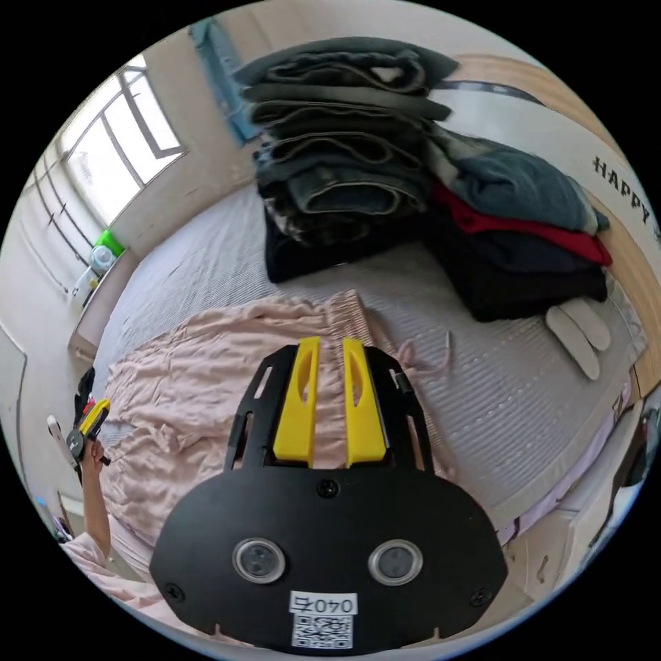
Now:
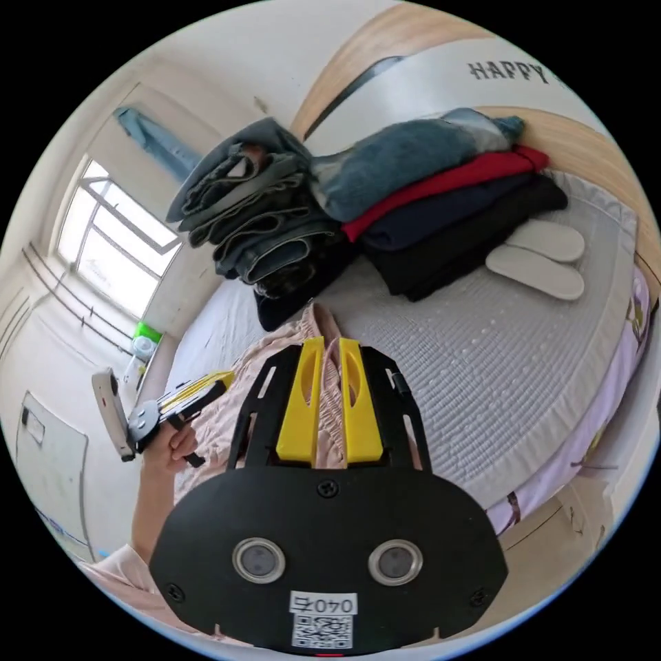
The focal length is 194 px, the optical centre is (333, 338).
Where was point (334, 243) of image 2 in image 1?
[404, 215]
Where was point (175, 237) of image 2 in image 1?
[177, 144]
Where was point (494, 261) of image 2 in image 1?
[551, 318]
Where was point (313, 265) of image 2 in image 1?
[368, 226]
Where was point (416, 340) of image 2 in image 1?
[481, 364]
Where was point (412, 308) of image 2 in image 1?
[478, 327]
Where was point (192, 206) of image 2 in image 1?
[287, 73]
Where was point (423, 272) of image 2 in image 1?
[504, 300]
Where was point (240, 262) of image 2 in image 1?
[302, 177]
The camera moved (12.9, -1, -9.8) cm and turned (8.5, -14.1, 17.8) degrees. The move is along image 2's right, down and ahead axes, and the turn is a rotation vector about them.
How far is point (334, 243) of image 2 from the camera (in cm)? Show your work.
In image 1: (404, 215)
Lens distortion: too large to triangulate
Depth: about 41.5 cm
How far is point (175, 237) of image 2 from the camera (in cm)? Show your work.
In image 1: (177, 144)
Lens distortion: too large to triangulate
Depth: about 134.2 cm
